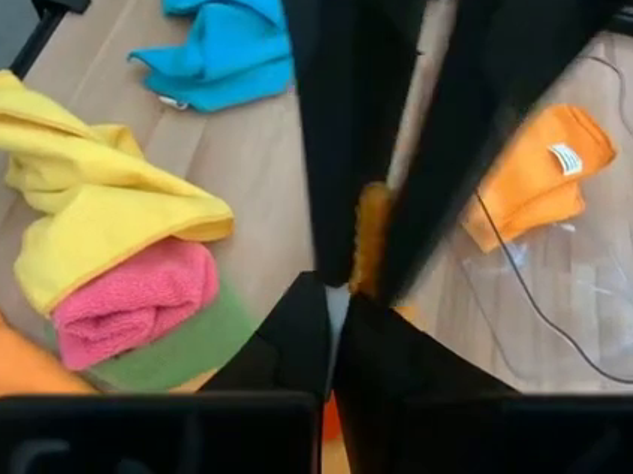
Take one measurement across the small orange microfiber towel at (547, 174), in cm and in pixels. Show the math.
Physical size ≈ 15.8 cm
Opposite edges: (493, 249), (591, 117)
Apparent size = sqrt((591 - 493)^2 + (249 - 117)^2) = 164 px
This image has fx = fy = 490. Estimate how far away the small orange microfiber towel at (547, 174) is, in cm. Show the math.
Distance from the camera = focal length * physical size / apparent size = 490 * 15.8 / 164 = 47.2 cm
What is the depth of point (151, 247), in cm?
37.4
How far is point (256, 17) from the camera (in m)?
0.507
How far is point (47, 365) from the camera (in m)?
0.363
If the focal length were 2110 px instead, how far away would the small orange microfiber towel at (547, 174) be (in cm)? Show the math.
Distance from the camera = focal length * physical size / apparent size = 2110 * 15.8 / 164 = 203.3 cm
